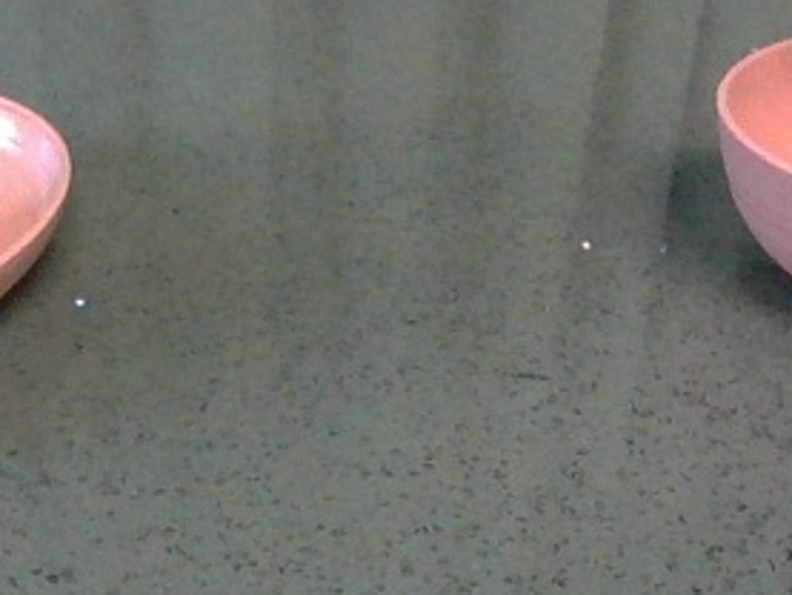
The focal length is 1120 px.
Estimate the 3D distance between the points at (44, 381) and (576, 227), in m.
0.19
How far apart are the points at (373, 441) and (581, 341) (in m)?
0.08
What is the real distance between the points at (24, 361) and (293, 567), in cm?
11.6
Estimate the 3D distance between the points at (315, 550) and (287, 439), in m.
0.04
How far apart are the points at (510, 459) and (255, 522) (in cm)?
6.9
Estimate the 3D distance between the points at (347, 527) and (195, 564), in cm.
3.8
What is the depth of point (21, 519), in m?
0.27
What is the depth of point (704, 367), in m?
0.32
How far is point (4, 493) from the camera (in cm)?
28.1
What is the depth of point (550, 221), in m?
0.40
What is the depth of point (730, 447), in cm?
29.4
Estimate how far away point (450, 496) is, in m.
0.28
